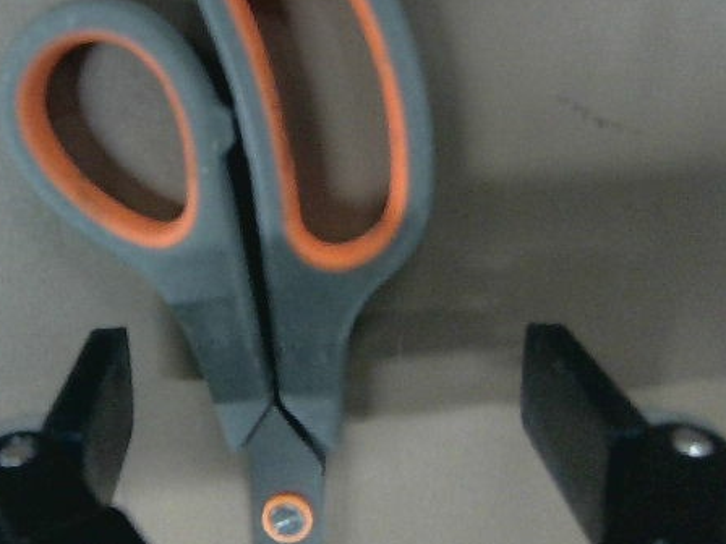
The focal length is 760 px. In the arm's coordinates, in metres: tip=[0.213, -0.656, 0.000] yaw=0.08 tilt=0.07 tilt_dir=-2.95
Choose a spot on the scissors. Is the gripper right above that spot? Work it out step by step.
Scissors: pixel (273, 376)
Going straight down, the gripper lands at: (328, 348)
Gap right in the image ≈ -0.012 m
Gap up in the image ≈ -0.006 m
Image right, in the arm's axes = (cos(yaw), sin(yaw)) = (cos(0.08), sin(0.08)) = (0.997, 0.080)
Image up, in the arm's axes = (-sin(yaw), cos(yaw)) = (-0.080, 0.997)
Move = gap right × image right + gap up × image up = -0.012 × (0.997, 0.080) + (-0.006) × (-0.080, 0.997) = (-0.011, -0.007) m
Target = tip + move = (0.213, -0.656) + (-0.011, -0.007) = (0.202, -0.663) m
Length of the move = √((-0.011)² + (-0.007)²) = 0.013 m
Lined up (within 0.02 m)? 0.013 < 0.02, so yes
